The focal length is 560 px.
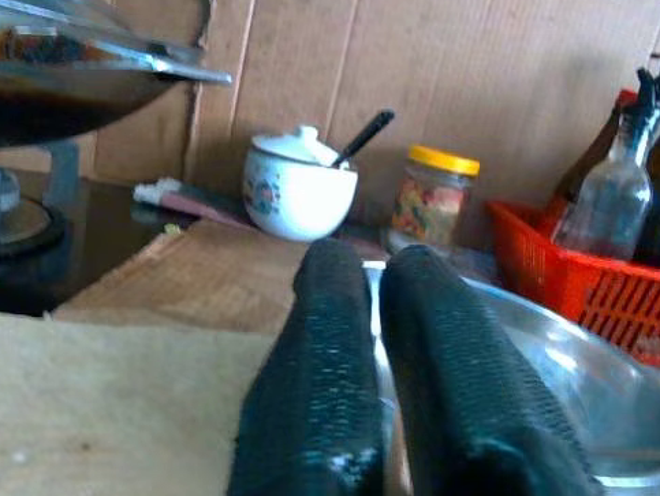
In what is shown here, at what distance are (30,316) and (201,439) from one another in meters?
0.143

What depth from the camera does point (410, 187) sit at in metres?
0.563

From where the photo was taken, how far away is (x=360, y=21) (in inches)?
23.35

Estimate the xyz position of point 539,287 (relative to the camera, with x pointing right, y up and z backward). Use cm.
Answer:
(17.5, -3.3, -46.9)

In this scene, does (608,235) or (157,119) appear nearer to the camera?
(608,235)

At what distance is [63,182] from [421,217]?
0.334m

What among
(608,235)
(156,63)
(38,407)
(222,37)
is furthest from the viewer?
(222,37)

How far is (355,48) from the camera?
601mm

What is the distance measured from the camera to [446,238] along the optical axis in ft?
1.858

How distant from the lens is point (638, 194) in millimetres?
441

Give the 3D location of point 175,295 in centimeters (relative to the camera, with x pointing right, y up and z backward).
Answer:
(-10.1, -3.1, -36.5)

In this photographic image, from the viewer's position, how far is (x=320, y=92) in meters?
0.615

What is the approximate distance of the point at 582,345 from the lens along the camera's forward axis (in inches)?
10.45

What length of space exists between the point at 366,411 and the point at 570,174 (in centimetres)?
54.0

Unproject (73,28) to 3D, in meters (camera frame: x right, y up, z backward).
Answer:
(-0.128, 0.110, -0.269)

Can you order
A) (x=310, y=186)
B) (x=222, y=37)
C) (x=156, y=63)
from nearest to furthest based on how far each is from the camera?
(x=156, y=63), (x=310, y=186), (x=222, y=37)

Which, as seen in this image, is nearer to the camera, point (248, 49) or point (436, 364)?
point (436, 364)

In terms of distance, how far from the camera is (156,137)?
638 millimetres

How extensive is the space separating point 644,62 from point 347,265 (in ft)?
2.097

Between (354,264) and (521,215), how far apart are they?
0.573 meters

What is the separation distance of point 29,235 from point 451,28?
18.11 inches

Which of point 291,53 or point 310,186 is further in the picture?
point 291,53

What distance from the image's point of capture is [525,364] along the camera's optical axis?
0.066 metres
